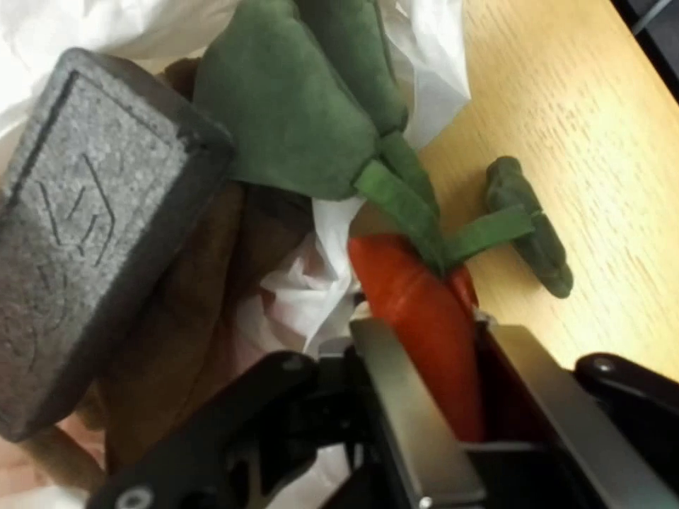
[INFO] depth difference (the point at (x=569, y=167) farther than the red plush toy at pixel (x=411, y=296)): 10 cm
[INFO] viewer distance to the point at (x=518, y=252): 23 cm
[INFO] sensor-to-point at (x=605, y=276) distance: 24 cm
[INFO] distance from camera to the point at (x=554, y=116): 24 cm
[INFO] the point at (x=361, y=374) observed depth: 11 cm
